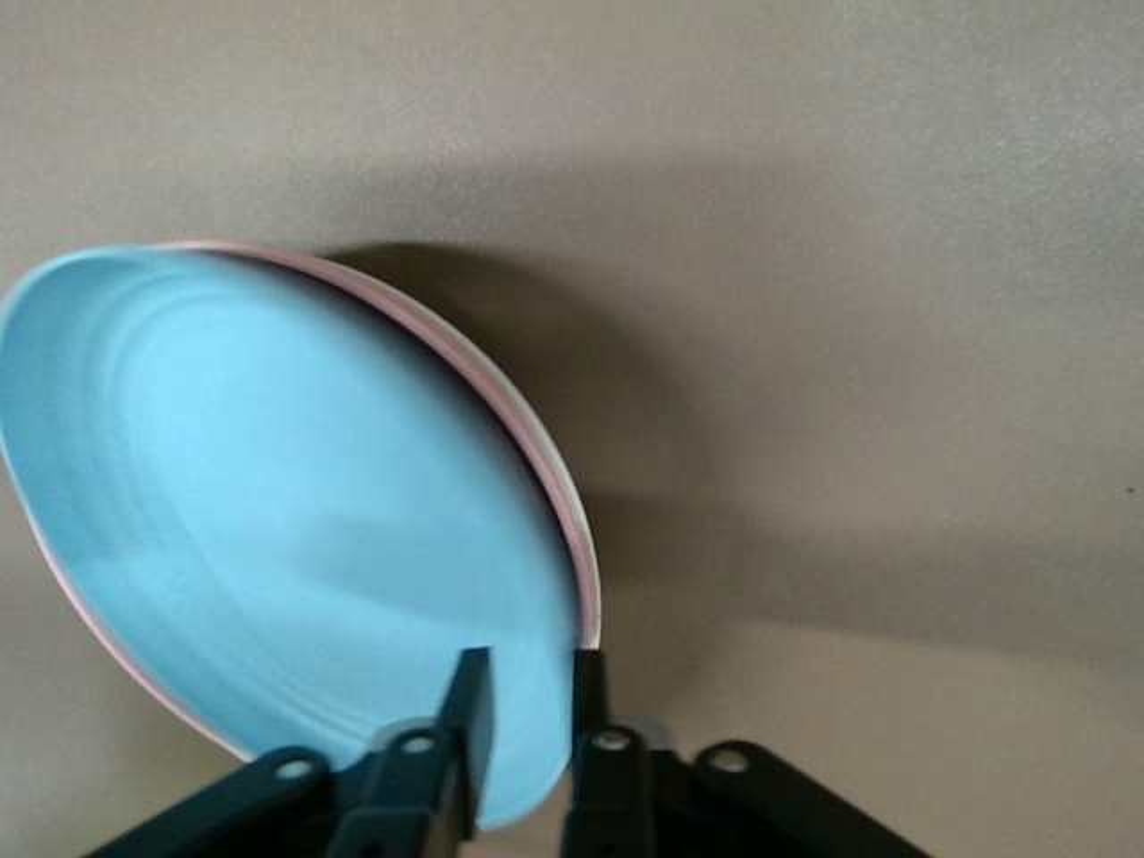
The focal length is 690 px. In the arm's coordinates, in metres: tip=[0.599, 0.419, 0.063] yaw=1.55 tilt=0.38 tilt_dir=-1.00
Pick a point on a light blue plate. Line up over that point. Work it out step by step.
Light blue plate: pixel (279, 504)
Spot straight below the gripper: (556, 638)
Error right in the picture ≈ -0.089 m
Error up in the picture ≈ 0.025 m
Picture right, in the arm's axes = (cos(yaw), sin(yaw)) = (cos(1.55), sin(1.55)) = (0.021, 1.000)
Picture up, in the arm's axes = (-sin(yaw), cos(yaw)) = (-1.000, 0.021)
Move = error right · picture right + error up · picture up = -0.089 · (0.021, 1.000) + 0.025 · (-1.000, 0.021) = (-0.027, -0.088) m
New position = tip + move = (0.599, 0.419) + (-0.027, -0.088) = (0.572, 0.331) m
Length of the move = √((-0.027)² + (-0.088)²) = 0.092 m
Lined up already (within 0.02 m)? 0.092 ≥ 0.02, so no
